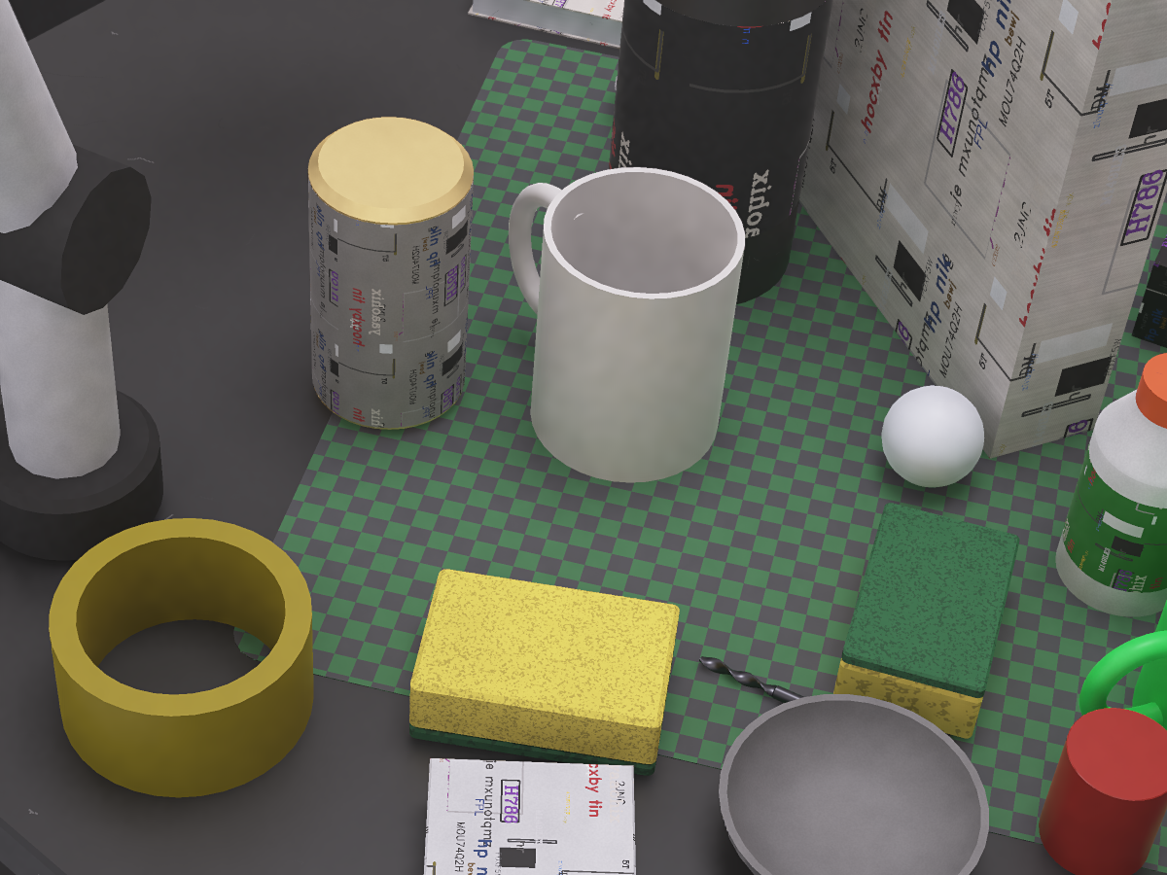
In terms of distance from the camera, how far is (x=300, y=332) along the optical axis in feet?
3.48

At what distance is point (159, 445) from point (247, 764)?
0.495 ft

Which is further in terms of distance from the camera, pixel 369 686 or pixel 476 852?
pixel 369 686

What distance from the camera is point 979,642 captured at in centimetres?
91.6

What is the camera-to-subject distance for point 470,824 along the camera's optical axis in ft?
2.78

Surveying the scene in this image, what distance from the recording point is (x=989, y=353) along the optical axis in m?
1.01

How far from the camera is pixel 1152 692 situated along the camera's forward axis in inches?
35.93

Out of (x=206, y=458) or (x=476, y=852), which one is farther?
(x=206, y=458)

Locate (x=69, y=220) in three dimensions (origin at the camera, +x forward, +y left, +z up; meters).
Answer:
(0.837, 0.180, 0.076)

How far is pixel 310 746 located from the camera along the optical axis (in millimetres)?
900

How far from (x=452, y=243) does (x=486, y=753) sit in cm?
20.5

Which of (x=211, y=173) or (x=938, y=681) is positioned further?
(x=211, y=173)

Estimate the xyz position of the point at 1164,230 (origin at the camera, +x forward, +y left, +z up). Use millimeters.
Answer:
(1149, -279, 99)

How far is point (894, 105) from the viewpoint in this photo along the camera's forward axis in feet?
3.39

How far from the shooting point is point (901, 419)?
99.5cm

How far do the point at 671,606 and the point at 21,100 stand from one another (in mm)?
308

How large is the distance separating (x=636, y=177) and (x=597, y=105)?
0.21m
